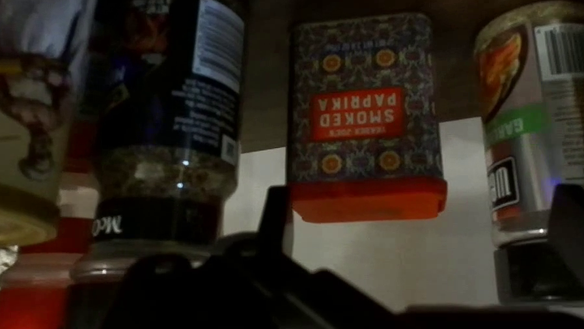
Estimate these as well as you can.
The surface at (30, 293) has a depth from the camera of 178 mm.
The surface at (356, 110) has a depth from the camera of 191 mm.
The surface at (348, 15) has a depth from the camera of 206 mm.
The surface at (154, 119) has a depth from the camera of 166 mm.
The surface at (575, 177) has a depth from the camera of 160 mm.
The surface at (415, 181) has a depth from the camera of 177 mm.
